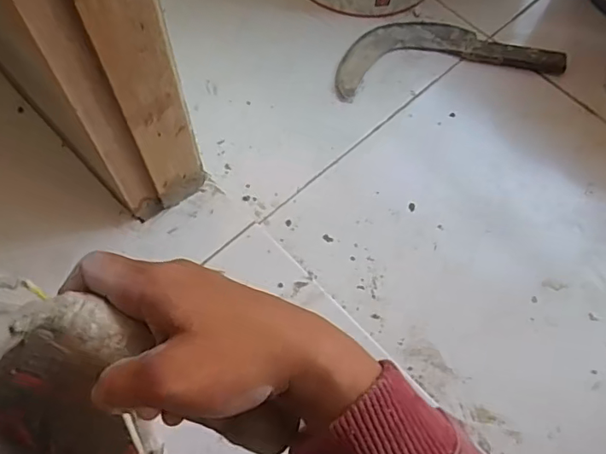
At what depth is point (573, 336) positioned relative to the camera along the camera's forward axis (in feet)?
2.069

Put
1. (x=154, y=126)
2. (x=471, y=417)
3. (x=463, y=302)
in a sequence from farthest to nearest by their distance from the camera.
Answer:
(x=463, y=302) → (x=471, y=417) → (x=154, y=126)

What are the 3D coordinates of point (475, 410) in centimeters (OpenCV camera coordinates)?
(19.6, 20.9, 59.0)

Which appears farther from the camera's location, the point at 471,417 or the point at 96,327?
the point at 471,417

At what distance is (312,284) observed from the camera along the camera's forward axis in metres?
0.630

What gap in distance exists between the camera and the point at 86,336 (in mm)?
227

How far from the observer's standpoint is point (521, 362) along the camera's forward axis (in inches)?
24.20

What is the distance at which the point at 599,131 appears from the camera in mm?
751

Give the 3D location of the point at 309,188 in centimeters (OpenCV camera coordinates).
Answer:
(0.9, -5.3, 70.7)

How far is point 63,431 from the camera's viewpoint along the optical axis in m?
0.474

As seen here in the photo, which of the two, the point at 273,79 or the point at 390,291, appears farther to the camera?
the point at 273,79

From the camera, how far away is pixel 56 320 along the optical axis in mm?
226

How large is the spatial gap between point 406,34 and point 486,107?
0.179m

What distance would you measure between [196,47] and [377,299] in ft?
1.569

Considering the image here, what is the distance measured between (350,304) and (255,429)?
388 mm

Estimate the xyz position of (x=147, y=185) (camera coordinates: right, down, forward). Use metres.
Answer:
(-0.182, -0.048, 0.608)

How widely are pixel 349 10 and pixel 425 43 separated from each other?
13.3cm

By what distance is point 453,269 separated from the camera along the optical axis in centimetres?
66.8

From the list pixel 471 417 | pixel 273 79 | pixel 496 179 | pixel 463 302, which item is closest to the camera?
pixel 471 417

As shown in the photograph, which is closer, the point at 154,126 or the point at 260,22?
the point at 154,126

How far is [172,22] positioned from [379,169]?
404 millimetres

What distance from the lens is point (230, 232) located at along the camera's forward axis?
658 millimetres

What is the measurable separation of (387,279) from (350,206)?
0.109 m
